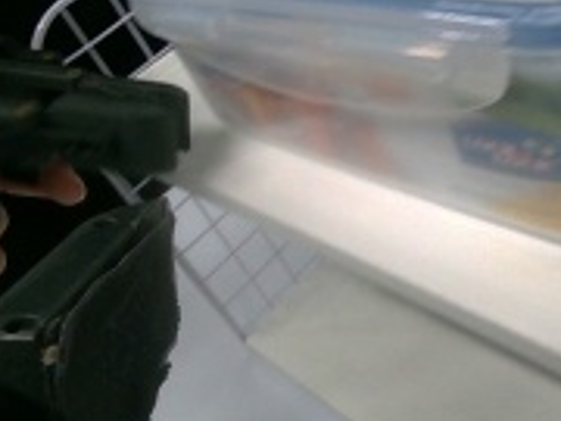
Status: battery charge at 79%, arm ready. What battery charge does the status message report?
79%
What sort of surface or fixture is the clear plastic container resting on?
A white shelf with wire mesh
Is the spot at pixel (465,85) nearer the camera than the spot at pixel (269,413) is?
yes
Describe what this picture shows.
A blurry close view shows dark gripper jaws and part of a hand on the left, near clear plastic packaging on a white shelf with wire mesh.
Between the spot at pixel (222,1) and the spot at pixel (444,123), what's closest to the camera? Reply in plain English.
the spot at pixel (444,123)
Which of the spot at pixel (422,179) and the spot at pixel (57,385) is at the greater distance from the camera? Reply in plain English.
The spot at pixel (422,179) is more distant.
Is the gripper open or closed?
The gripper is open, with a gap between its dark jaws.
The spot at pixel (275,282) vs the blue label @ (512,151): how much deeper into the scene is the first in metres? Reply in plain English.
My estimate is 0.351 metres.
